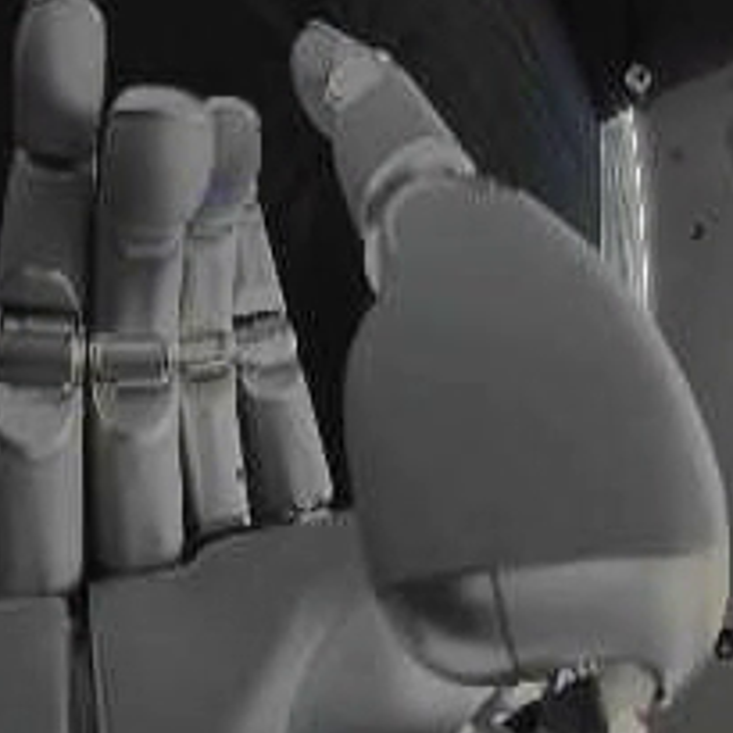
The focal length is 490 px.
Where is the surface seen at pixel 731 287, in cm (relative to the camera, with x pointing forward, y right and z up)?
(144.1, 130.6, 16.0)

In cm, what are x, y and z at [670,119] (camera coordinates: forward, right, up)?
(214.9, 166.5, 97.8)

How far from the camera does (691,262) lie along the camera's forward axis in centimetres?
161.9

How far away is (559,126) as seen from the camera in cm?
201.5

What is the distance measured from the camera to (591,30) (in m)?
2.339

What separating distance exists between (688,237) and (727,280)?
0.944ft

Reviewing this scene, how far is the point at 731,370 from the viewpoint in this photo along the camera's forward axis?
130.9cm

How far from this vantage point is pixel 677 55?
219.4 centimetres

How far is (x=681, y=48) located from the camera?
2163mm

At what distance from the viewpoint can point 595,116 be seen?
266.1cm

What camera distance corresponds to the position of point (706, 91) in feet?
6.718

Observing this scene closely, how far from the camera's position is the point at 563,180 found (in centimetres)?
193.2

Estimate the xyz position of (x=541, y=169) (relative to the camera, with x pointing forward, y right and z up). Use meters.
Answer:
(1.731, 0.692, 0.590)
